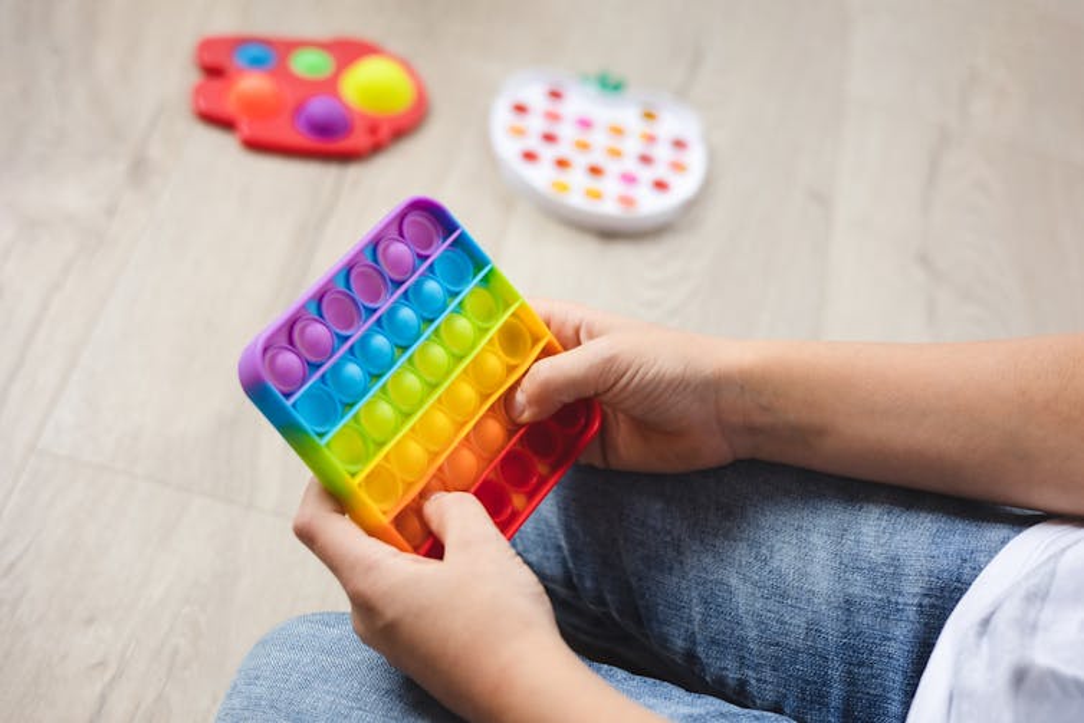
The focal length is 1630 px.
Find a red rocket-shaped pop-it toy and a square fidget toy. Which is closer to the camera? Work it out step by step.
Red rocket-shaped pop-it toy: pixel (308, 94), depth ≈ 96.7 cm
Square fidget toy: pixel (414, 380), depth ≈ 63.8 cm
Comparison: 63.8 < 96.7
Closer to the camera: square fidget toy
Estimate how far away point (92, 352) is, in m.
0.843
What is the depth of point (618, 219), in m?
0.952
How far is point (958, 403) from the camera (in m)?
0.645
